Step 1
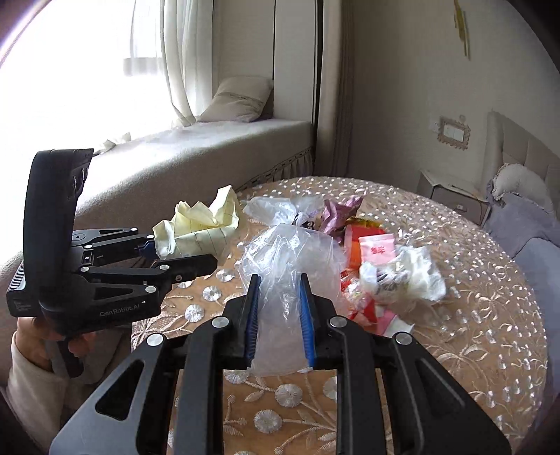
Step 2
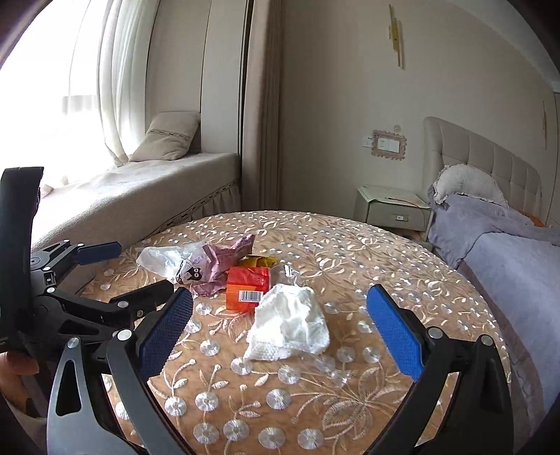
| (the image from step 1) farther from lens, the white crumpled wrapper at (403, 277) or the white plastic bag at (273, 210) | The white plastic bag |
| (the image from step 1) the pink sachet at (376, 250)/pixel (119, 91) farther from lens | Pixel (119, 91) |
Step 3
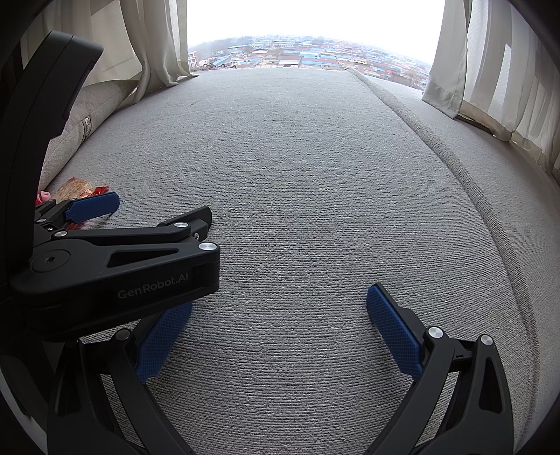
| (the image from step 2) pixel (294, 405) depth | 16.4 cm |
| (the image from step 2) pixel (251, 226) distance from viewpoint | 53.8 cm |
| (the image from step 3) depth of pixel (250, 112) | 24.4 cm |
